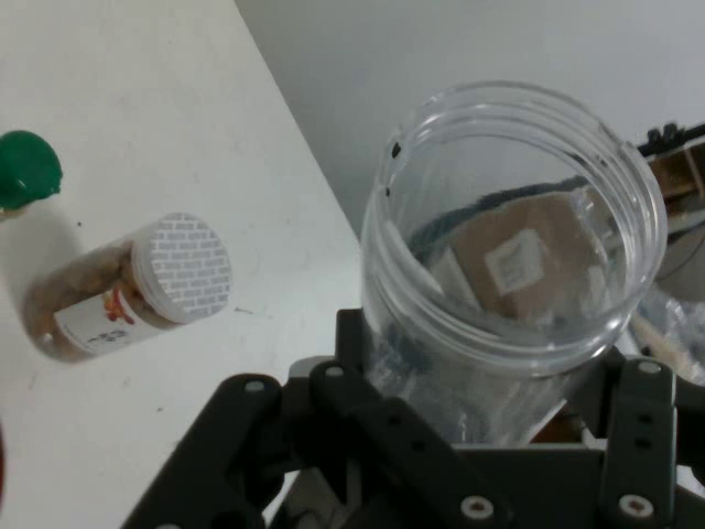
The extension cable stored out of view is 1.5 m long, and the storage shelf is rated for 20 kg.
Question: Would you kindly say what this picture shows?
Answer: The picture shows a black gripper holding an open transparent jar next to a white surface with a filled container lying on it.

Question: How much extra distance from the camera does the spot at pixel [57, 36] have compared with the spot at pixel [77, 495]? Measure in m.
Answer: 0.103m

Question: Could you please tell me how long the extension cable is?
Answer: 1.5 m

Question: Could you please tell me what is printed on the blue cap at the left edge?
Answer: The cap is green, and no print is visible on it.

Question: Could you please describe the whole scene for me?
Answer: A black gripper holds a clear, open, empty-looking jar beside the edge of a white surface. On that surface, a closed container with brownish contents lies on its side near a green cap. Through and beyond the clear jar, a brown item with a white label and some clear plastic can be seen.

